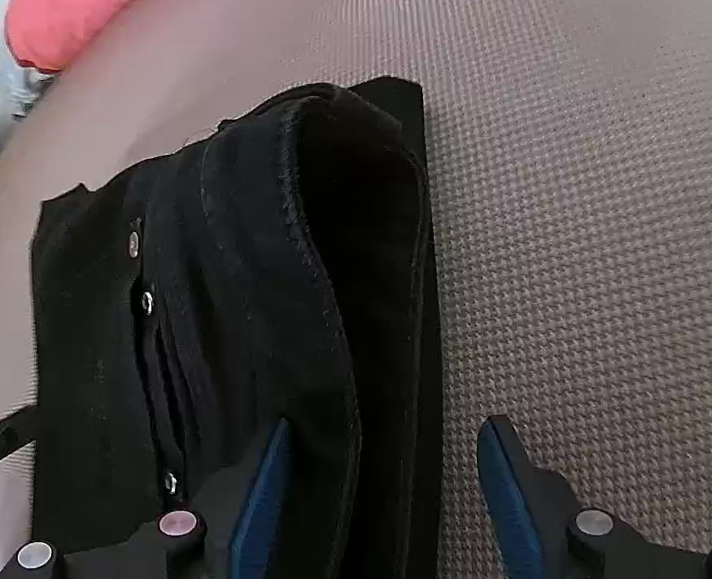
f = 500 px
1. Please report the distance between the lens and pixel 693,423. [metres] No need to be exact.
It's about 0.10 m away.
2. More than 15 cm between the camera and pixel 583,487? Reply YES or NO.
NO.
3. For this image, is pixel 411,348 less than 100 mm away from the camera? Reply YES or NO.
NO.
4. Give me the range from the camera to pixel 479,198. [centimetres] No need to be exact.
I'd estimate 15 cm.
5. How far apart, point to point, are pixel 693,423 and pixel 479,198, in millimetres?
Approximately 91 mm.
